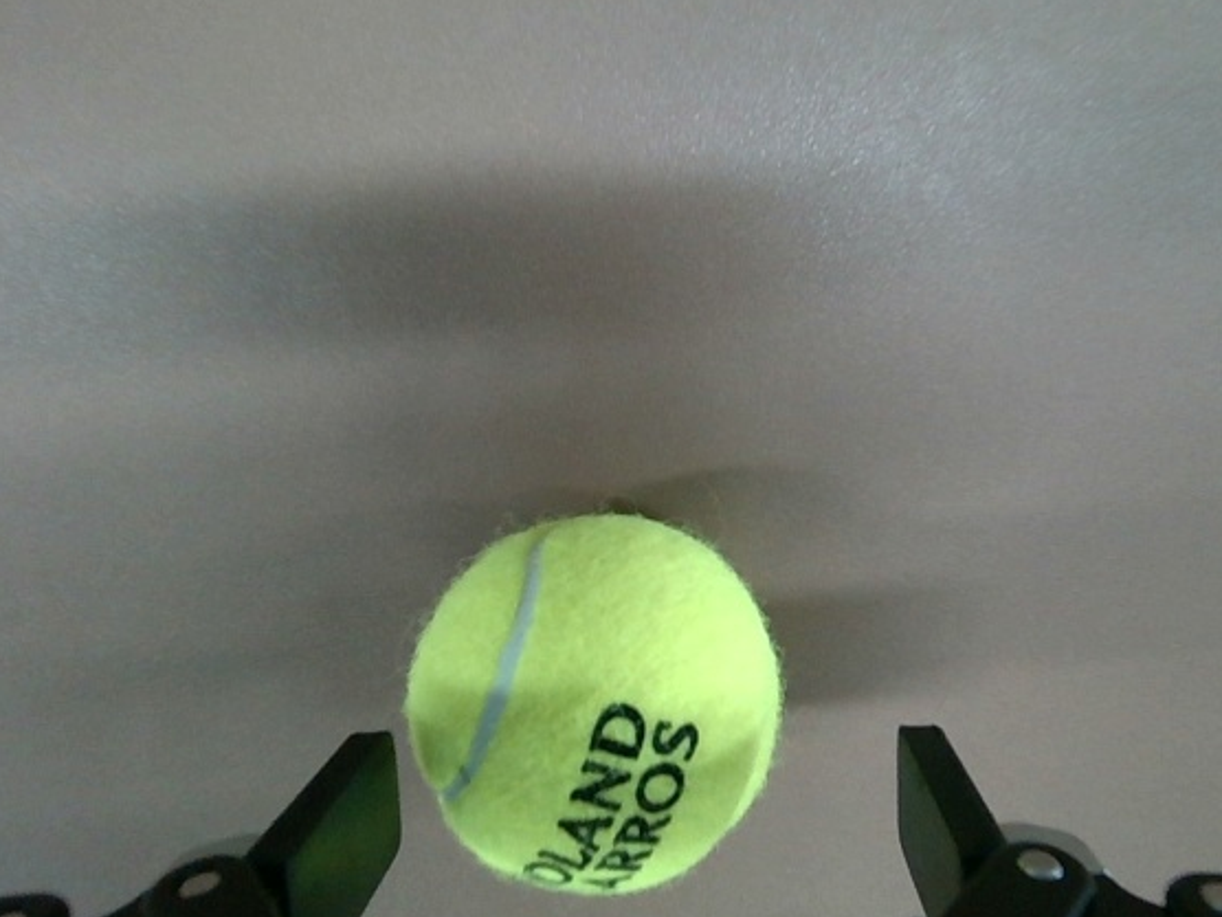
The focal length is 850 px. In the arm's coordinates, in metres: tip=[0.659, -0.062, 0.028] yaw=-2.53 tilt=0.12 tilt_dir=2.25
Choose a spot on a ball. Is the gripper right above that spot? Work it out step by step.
Ball: at (594, 689)
Spot straight below the gripper: (647, 744)
Gap right in the picture: about -0.006 m
Gap up in the picture: about 0.026 m
Picture right, in the arm's axes = (cos(yaw), sin(yaw)) = (cos(-2.53), sin(-2.53)) = (-0.819, -0.574)
Picture up, in the arm's axes = (-sin(yaw), cos(yaw)) = (0.574, -0.819)
Move = gap right * picture right + gap up * picture up = -0.006 * (-0.819, -0.574) + 0.026 * (0.574, -0.819) = (0.020, -0.018) m
Target = tip + move = (0.659, -0.062) + (0.020, -0.018) = (0.679, -0.080) m
Distance to move = sqrt(0.020^2 + (-0.018)^2) = 0.027 m
Lined up (within 0.02 m)? 0.027 >= 0.02, so no
